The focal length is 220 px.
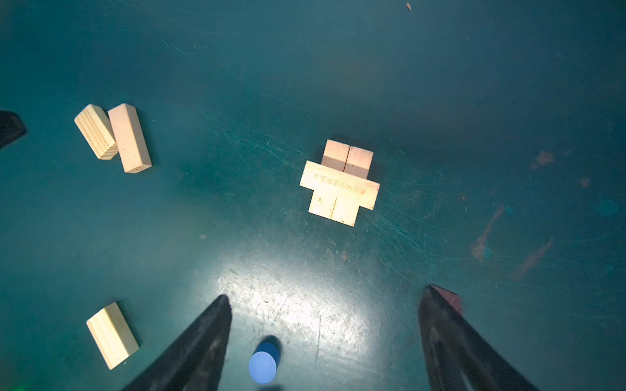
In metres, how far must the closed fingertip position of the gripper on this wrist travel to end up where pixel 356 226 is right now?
0.150

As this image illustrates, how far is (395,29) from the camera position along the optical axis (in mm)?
240

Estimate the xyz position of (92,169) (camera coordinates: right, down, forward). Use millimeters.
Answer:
(-283, -12, 278)

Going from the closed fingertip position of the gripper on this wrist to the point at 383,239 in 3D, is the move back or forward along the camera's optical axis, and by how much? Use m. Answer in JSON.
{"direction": "forward", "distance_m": 0.139}

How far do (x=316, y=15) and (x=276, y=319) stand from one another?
1.061ft

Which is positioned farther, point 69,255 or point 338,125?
point 69,255

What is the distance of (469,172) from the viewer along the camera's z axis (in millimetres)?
226

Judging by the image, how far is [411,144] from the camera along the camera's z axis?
23.4 cm

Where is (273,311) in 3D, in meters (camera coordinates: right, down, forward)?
(-0.046, 0.137, 0.243)

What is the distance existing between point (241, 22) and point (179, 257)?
27.1cm

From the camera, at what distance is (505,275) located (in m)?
0.217

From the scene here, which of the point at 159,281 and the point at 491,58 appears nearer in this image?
the point at 491,58

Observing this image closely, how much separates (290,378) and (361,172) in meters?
0.223

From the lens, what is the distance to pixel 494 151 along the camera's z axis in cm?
22.3

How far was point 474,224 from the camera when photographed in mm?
223

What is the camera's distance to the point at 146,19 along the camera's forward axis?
0.278 metres

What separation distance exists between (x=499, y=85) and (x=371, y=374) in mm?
310

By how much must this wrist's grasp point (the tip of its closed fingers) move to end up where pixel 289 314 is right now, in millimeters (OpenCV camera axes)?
(-27, 89, 147)

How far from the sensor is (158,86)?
0.272 m

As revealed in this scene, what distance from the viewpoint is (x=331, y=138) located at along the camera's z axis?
24.4cm

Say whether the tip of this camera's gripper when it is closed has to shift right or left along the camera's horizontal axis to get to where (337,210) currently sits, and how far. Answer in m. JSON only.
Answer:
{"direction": "right", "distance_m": 0.025}

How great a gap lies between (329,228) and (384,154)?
9.6cm

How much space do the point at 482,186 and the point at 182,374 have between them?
0.268 metres

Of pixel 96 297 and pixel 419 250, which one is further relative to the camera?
pixel 96 297

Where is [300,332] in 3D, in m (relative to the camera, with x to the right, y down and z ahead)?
(-0.016, 0.156, 0.239)
